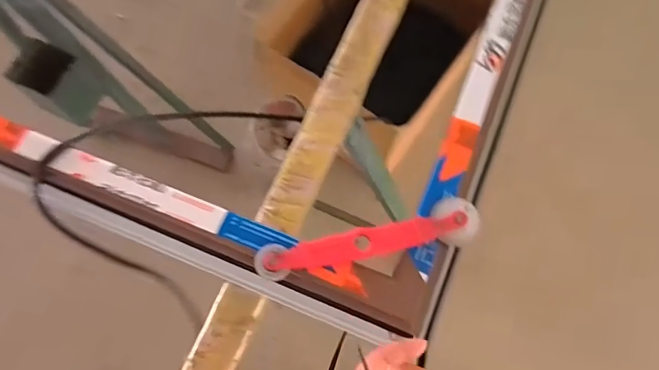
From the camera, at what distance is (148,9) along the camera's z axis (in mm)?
1377

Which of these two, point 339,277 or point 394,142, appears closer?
point 339,277

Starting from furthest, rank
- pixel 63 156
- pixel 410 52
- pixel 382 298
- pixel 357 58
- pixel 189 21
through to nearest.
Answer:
pixel 189 21, pixel 410 52, pixel 357 58, pixel 63 156, pixel 382 298

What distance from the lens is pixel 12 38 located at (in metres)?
0.859

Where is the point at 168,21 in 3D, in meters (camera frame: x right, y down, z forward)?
(-0.517, -0.525, 1.450)

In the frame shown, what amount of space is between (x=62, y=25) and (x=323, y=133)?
2.171 feet

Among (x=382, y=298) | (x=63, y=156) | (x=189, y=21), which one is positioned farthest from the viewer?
(x=189, y=21)

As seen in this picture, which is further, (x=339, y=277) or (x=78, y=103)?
(x=78, y=103)

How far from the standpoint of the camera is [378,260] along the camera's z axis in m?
0.413

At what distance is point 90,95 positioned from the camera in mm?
1020

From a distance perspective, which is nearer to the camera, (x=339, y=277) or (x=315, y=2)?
(x=339, y=277)

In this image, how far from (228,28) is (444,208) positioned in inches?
55.28

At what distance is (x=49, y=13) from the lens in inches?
32.92

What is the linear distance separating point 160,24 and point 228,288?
1.209 m

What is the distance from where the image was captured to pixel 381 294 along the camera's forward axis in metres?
0.406

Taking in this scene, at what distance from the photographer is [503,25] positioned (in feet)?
1.535

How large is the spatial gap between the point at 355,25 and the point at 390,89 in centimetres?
76.0

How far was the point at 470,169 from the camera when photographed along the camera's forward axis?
17.28 inches

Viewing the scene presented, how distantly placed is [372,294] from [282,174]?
0.181m

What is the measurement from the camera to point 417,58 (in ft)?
4.145

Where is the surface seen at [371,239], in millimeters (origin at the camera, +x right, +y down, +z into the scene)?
(38, 49, 405)

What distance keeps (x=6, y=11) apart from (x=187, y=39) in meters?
0.750

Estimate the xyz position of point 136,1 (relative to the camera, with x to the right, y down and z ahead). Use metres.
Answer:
(-0.573, -0.546, 1.338)
